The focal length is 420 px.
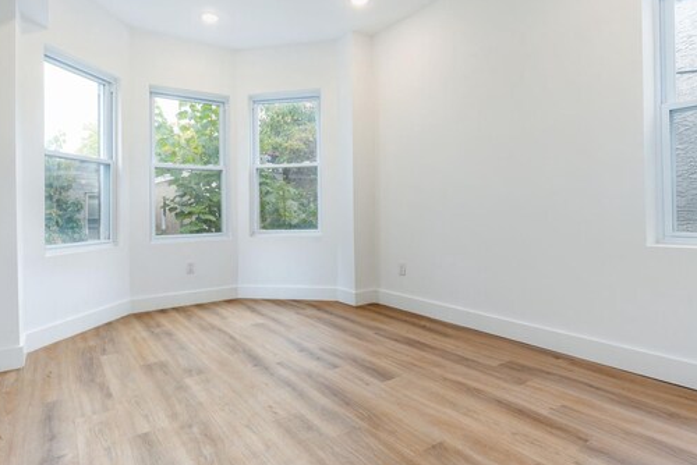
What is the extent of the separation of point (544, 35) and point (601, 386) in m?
2.18

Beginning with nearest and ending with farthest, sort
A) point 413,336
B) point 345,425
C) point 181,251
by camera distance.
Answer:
point 345,425, point 413,336, point 181,251

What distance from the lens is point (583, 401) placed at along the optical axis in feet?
6.88

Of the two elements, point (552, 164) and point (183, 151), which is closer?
point (552, 164)

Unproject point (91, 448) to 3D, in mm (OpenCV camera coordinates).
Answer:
(-1035, 870, 1663)

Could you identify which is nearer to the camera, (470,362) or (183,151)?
(470,362)

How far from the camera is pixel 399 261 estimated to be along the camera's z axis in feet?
13.3

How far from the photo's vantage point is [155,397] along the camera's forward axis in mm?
2136

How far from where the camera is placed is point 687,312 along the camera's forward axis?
2251mm

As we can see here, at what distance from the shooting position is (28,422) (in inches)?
73.5

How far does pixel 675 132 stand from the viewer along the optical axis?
235 centimetres

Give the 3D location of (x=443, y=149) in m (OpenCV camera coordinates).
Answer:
(0.80, -0.70, 3.54)

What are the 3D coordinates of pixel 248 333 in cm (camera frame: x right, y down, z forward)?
(-78, 79, 326)

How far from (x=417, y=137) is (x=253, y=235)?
202cm

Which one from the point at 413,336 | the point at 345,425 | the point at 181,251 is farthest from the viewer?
the point at 181,251

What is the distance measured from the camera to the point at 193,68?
4171mm

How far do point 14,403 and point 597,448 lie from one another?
2664 millimetres

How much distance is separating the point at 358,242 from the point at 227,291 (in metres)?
1.53

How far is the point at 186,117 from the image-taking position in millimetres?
4258

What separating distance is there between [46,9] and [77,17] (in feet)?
1.76

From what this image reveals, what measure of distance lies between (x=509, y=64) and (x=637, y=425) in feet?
7.64

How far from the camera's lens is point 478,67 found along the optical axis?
127 inches
